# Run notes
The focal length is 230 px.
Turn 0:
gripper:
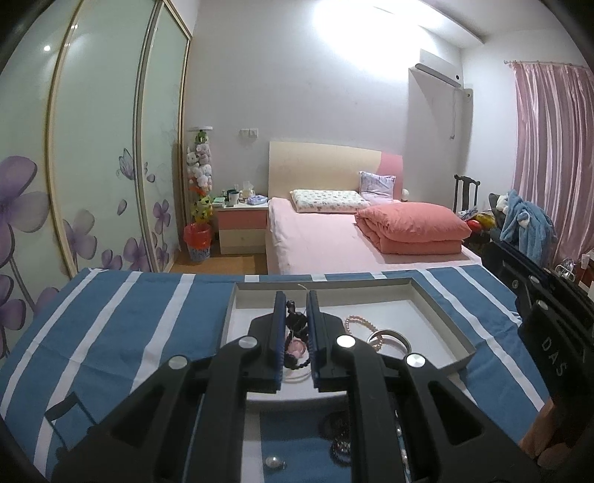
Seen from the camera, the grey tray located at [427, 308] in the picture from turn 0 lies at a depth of 335 mm.
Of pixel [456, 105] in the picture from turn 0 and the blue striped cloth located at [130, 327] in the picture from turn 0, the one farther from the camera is pixel [456, 105] in the picture from turn 0.
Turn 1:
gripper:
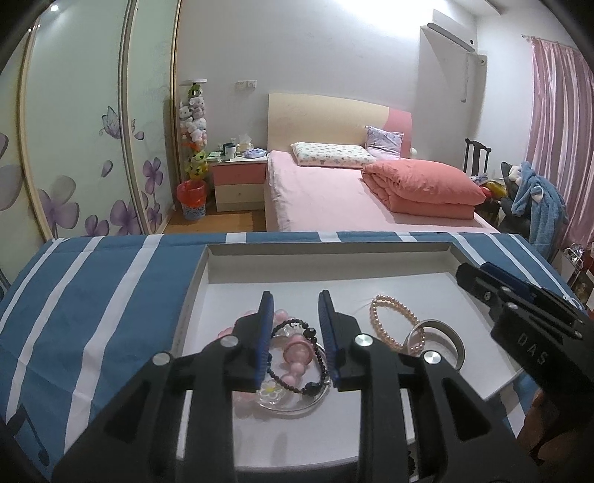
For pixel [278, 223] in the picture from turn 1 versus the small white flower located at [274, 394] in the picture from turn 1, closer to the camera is the small white flower located at [274, 394] in the picture from turn 1.
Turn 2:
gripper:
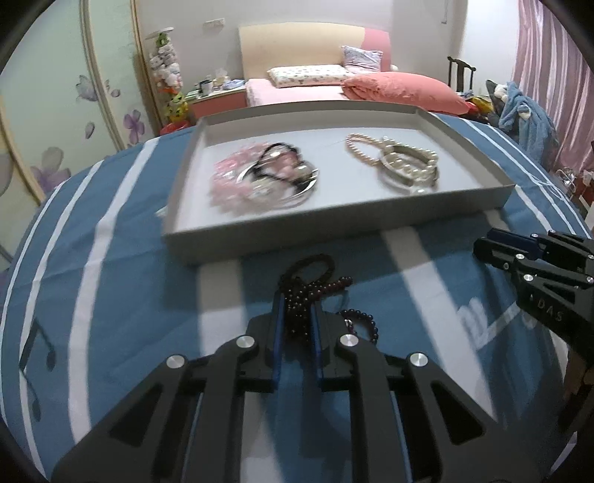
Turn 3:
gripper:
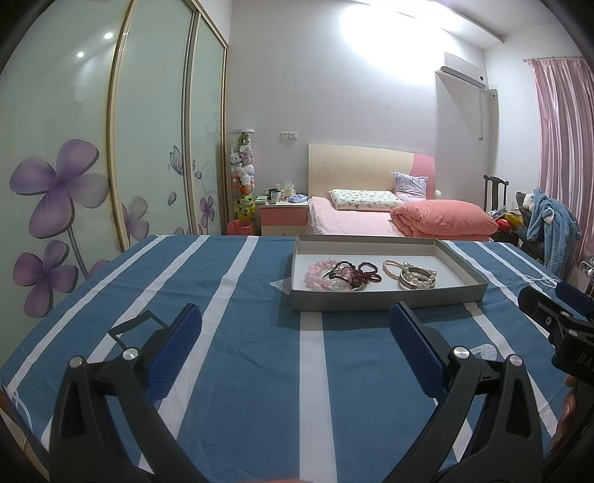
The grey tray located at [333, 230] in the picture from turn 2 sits 143 mm from the camera.
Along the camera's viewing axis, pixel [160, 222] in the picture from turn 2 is 173 mm out.
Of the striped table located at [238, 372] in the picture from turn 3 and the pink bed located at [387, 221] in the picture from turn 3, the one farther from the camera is the pink bed.
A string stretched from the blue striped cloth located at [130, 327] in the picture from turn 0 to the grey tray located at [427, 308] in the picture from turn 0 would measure 487 mm.
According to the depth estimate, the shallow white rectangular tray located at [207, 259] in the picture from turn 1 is 231 mm from the camera.
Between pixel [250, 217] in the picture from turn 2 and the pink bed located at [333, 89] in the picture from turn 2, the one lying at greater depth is the pink bed located at [333, 89] in the picture from turn 2.
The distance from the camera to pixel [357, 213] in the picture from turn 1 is 1088 mm.
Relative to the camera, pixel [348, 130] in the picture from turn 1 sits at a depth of 1926 mm.
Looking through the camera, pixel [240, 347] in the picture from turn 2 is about 72 mm away.
